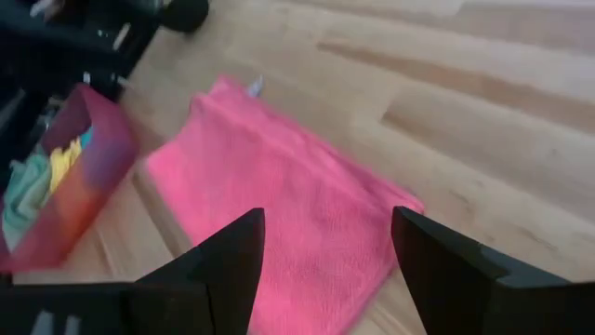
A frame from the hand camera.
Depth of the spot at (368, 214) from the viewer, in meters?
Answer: About 0.220 meters.
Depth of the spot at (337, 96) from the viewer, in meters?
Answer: About 0.274 meters.
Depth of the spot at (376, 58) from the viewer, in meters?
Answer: About 0.264 meters.
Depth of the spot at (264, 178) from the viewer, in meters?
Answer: About 0.291 meters.
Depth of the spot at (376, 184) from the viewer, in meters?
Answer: About 0.225 meters.
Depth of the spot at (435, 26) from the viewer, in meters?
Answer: About 0.242 meters.
